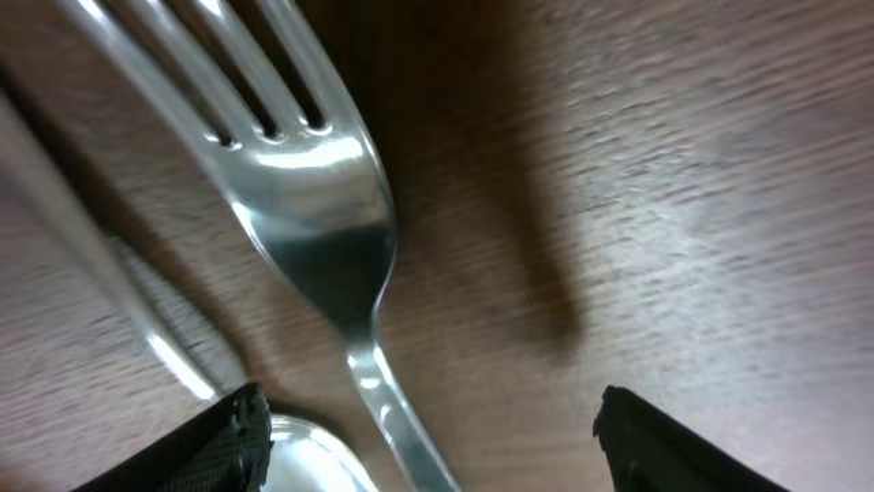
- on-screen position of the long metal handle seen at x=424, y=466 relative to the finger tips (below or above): below
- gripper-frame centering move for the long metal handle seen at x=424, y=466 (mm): left: 2 and down: 38
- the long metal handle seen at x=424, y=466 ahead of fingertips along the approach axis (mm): 16
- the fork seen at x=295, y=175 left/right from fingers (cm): left: 2.2
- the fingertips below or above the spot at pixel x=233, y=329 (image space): below
